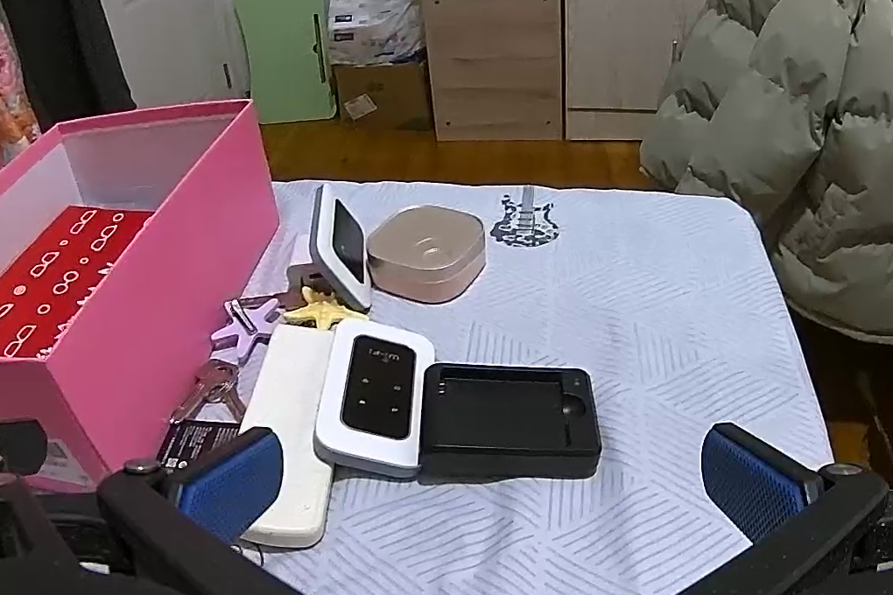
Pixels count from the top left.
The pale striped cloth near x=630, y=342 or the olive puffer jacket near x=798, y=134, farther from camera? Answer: olive puffer jacket
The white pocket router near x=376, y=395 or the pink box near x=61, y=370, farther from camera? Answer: white pocket router
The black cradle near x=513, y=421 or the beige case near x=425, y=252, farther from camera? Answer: beige case
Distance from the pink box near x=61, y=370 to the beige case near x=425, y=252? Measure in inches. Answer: 9.5
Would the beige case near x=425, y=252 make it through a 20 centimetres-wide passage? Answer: Yes
